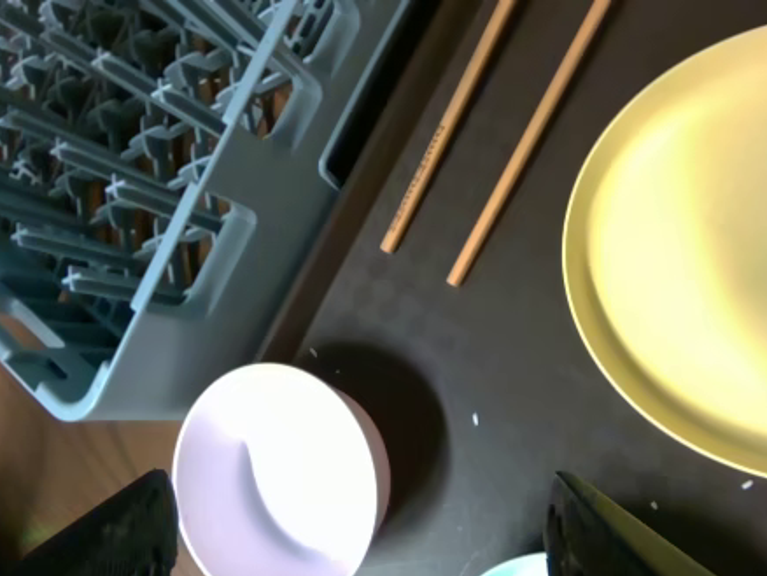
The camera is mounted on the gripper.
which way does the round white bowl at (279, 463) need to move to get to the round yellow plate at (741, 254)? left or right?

right

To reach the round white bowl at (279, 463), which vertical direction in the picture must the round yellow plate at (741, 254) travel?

down

